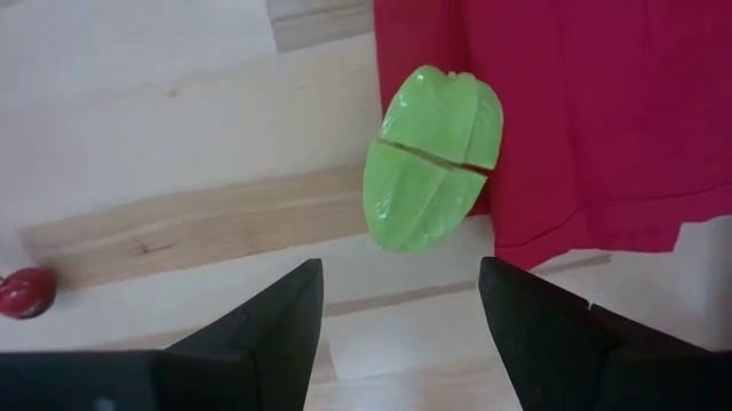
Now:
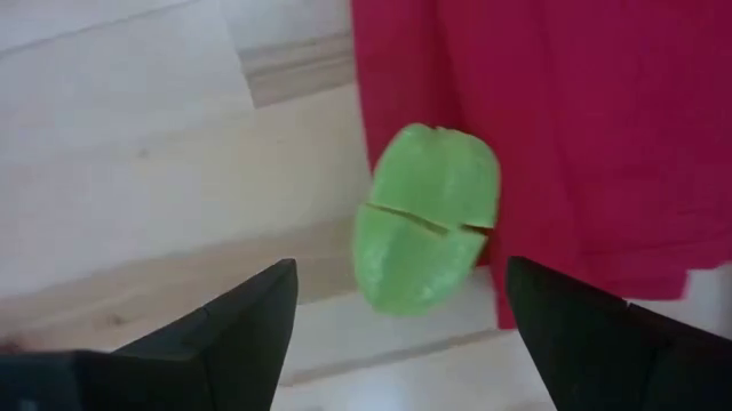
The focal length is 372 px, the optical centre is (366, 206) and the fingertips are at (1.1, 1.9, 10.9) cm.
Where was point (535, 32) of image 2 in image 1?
out of view
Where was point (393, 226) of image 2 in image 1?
[402, 162]
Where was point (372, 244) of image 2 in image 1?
[381, 180]
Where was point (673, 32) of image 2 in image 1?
out of view
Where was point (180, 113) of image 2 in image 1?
[208, 56]
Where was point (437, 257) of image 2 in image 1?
[441, 195]
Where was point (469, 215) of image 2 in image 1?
[474, 155]
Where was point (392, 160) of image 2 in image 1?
[404, 99]
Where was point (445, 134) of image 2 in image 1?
[455, 76]
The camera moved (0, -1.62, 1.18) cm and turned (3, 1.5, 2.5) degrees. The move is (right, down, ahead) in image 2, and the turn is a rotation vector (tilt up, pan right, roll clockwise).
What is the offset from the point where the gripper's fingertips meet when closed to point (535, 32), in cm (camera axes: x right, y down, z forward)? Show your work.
Same point in image 1: out of view, so can't triangulate
Depth by eye ~ 13.2 cm
Right of the camera ~ 6.1 cm
Down from the camera ~ -6.3 cm
Offset = (right, down, depth) - fingertips = (6.1, -6.3, 13.2) - (1.1, 1.9, 10.9) = (5.0, -8.2, 2.3) cm
Would the fingertips close on that exact spot? no
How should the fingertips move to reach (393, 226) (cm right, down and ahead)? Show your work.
Same point in image 1: (402, 162)
Lens distortion: small
Without the rotation = (402, 162) rotated by (-3, -1.5, -2.5) degrees = (391, 180)
Shift in y = 180 - 226 = -46 px
Pixels from centre = 180 - 206 = -26 px
Depth = (focal length * move down - pixels from centre * move ahead) / shift = (372 * (-1.62) - (-26) * 1.18) / (-46) = (-602.64 - (-30.68)) / (-46) = -571.96 / (-46) = 12.4 cm
Right of the camera = (x - centre x) * depth / focal length = (393 - 366) * 12.4 / 372 = 0.9 cm
Down from the camera = (y - centre y) * depth / focal length = (226 - 206) * 12.4 / 372 = 0.7 cm
Offset = (right, down, depth) - fingertips = (0.9, 0.7, 12.4) - (1.1, 1.9, 10.9) = (-0.2, -1.2, 1.5) cm
Would the fingertips close on that exact spot? no
